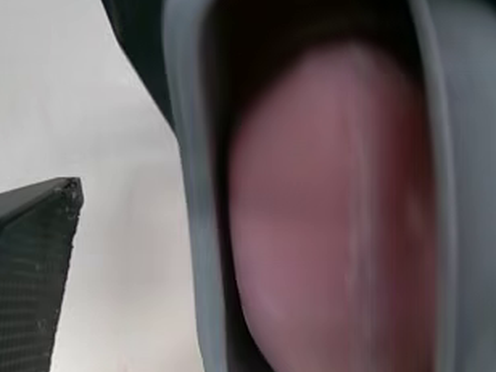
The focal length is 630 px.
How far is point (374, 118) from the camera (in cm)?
5.9
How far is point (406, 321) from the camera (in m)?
0.06
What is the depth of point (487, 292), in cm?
6.3
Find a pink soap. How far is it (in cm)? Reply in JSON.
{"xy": [332, 190], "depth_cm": 6.0}
